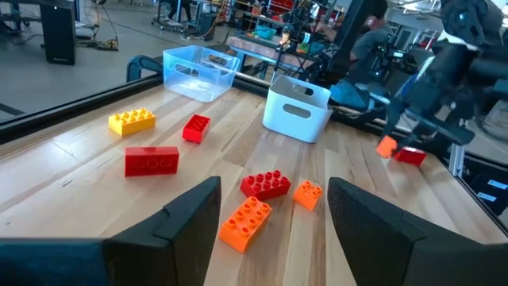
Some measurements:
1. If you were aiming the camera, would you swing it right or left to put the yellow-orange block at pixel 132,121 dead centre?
left
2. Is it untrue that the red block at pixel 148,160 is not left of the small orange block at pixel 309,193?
yes
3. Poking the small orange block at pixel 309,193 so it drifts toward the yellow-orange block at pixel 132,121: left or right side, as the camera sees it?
right
